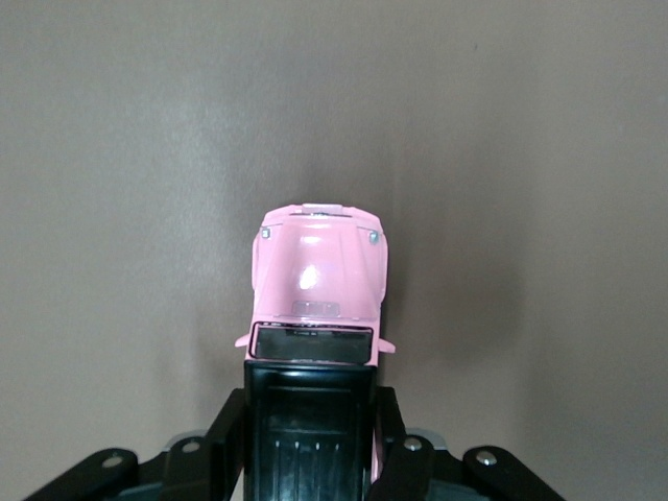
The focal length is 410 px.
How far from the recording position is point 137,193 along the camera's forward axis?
0.167 metres

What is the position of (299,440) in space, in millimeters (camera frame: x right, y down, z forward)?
(-12, 59, 128)

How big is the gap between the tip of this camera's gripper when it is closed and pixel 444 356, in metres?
0.065

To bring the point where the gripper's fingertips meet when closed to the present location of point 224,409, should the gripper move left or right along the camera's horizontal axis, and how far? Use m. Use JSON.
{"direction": "left", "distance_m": 0.029}

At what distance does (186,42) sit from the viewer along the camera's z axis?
0.534ft

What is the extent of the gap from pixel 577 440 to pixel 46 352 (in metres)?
0.246

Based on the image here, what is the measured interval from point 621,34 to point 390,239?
0.134 meters

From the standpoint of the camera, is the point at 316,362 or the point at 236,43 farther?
the point at 236,43

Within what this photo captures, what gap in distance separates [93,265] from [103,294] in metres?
0.013

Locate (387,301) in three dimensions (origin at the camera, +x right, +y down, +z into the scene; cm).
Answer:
(2.3, 2.1, 18.1)

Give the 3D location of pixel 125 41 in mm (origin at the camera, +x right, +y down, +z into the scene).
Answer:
(-85, -86, 161)

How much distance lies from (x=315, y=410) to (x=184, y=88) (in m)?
0.135

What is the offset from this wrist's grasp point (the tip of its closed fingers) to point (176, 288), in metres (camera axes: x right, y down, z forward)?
(-0.058, -0.048, 0.008)

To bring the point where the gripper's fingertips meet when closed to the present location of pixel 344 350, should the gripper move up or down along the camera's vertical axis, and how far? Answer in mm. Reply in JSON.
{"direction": "up", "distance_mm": 32}

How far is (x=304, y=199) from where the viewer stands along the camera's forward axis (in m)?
0.173

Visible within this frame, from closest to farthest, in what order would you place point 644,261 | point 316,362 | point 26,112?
1. point 316,362
2. point 26,112
3. point 644,261

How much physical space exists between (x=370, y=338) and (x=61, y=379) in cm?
13.8

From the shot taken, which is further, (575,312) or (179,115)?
(575,312)

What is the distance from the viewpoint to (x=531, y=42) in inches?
6.81

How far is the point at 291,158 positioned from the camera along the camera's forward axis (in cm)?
17.1

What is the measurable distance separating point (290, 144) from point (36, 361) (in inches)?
5.61

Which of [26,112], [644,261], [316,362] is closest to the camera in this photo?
[316,362]

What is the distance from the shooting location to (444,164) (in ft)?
0.577

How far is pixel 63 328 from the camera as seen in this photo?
0.171 meters

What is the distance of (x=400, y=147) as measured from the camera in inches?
6.84

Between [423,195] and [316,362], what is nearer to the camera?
[316,362]

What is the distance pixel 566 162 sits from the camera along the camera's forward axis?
179mm
